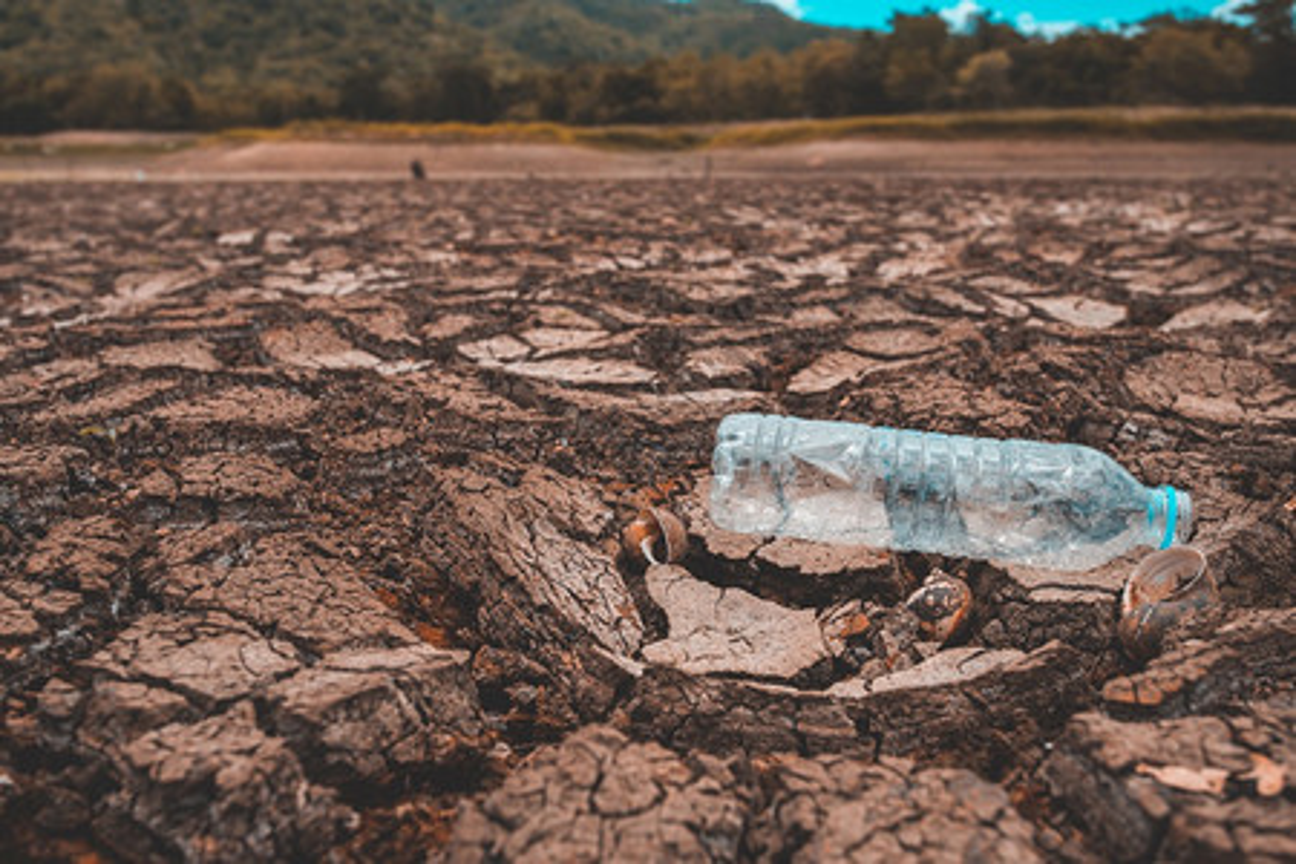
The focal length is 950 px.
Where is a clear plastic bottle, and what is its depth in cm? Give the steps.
Pixel: (937, 491)
Edges: (712, 462), (1190, 519)
Span in pixels = sqrt((1190 - 712)**2 + (519 - 462)**2) = 481 px
Real span ~ 21.5 cm
Depth = focal length * real span / span in pixels = 950 * 21.5 / 481 = 42.5 cm
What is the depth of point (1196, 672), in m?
0.284
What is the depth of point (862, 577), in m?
0.346
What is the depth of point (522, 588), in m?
0.341
